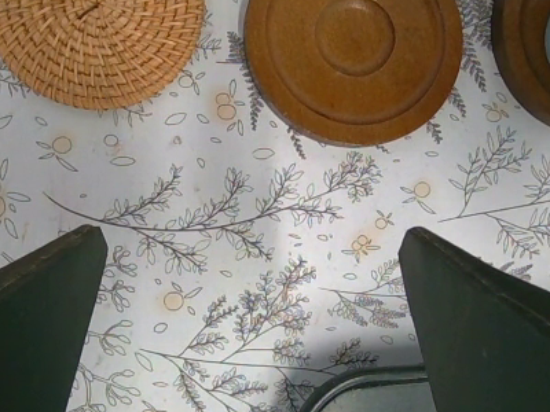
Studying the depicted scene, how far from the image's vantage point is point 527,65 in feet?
0.882

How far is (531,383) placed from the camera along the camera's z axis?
0.269 feet

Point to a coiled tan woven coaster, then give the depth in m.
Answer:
[94,6], 0.237 m

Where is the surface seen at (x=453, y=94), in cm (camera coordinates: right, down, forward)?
(9.2, -5.8, 27.4)

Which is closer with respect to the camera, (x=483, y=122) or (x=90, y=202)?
(x=90, y=202)

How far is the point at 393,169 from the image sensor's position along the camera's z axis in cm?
27.0

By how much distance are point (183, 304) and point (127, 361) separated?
37mm

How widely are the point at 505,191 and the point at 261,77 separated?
5.52 inches

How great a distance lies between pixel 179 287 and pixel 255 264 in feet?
0.122

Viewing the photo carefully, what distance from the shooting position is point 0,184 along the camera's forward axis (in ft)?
0.786

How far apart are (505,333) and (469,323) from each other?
0.048 feet

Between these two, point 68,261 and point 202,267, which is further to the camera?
point 202,267

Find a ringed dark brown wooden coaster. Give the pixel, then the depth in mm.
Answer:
[354, 36], 259 mm

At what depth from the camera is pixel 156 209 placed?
0.251 meters

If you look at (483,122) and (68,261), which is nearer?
(68,261)

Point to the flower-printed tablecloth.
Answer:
(234, 203)

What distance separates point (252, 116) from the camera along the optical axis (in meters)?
0.257

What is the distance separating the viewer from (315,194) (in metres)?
0.263

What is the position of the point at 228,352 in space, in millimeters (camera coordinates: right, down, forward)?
(-22, 69, 258)

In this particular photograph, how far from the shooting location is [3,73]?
0.238 m

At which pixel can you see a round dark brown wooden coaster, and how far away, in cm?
[536, 40], 27.0 cm
